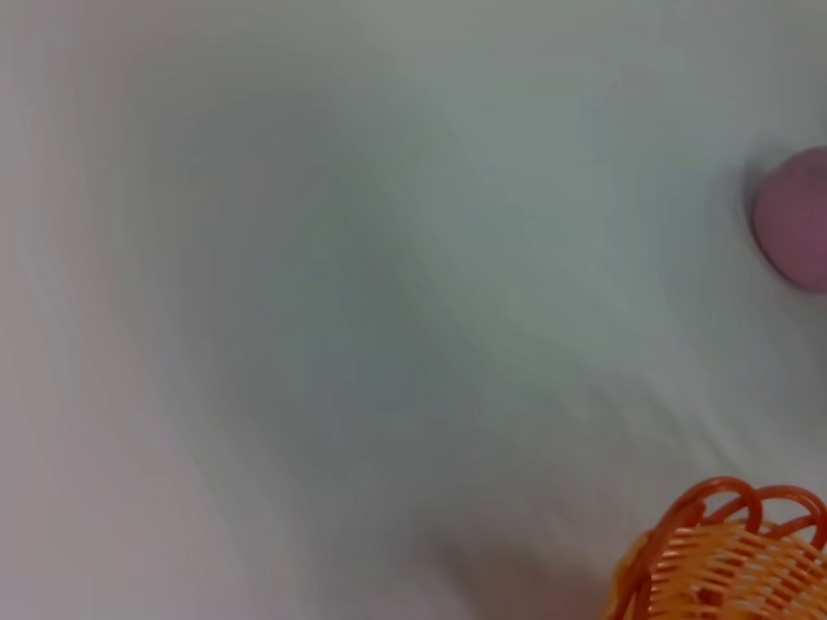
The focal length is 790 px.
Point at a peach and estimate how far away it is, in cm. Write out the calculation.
Pixel: (799, 220)
Endpoints: (790, 159), (790, 279)
Size in pixels = 279 - 159 = 120 px
Actual size: about 5.2 cm
Distance = focal length * actual size / size in pixels = 790 * 5.2 / 120 = 34.2 cm
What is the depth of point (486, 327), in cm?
26.2
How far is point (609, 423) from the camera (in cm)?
27.3
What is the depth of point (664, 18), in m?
0.371
